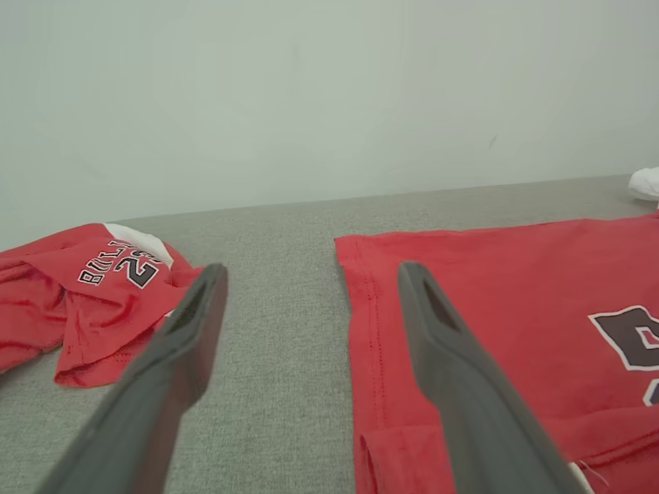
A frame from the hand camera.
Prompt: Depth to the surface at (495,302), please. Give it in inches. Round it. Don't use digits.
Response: eleven inches

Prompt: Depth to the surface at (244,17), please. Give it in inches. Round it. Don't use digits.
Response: twenty-one inches

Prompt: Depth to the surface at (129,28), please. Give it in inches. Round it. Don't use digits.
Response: twenty-one inches

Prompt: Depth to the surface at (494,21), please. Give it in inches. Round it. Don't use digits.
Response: twenty-two inches

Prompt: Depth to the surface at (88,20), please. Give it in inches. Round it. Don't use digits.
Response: twenty inches

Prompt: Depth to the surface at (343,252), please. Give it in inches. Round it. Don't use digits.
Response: thirteen inches

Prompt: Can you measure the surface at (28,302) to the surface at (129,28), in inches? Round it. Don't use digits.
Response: sixteen inches

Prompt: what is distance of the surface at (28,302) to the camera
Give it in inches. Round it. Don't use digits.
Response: eleven inches

